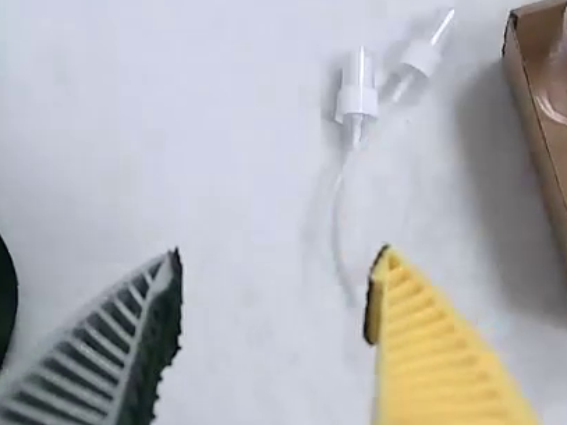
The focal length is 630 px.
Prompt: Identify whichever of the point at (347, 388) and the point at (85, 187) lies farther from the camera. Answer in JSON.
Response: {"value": "point at (85, 187)"}

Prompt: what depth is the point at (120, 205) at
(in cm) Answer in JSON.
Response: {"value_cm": 38.9}

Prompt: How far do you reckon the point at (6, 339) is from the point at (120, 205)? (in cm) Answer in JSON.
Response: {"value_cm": 10.9}

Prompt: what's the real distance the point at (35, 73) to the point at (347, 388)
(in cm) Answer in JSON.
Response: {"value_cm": 29.5}

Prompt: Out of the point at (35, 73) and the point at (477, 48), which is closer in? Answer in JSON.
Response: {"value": "point at (477, 48)"}

